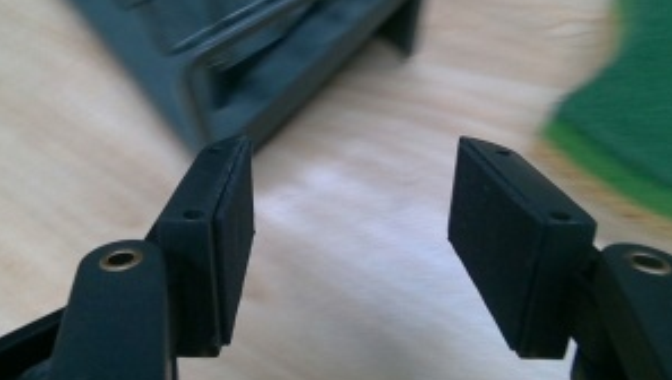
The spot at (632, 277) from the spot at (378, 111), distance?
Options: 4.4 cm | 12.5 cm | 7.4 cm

12.5 cm

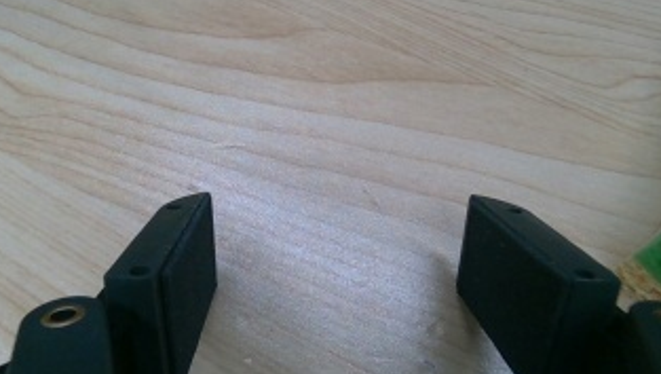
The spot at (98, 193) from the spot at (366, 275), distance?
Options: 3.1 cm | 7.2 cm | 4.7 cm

7.2 cm

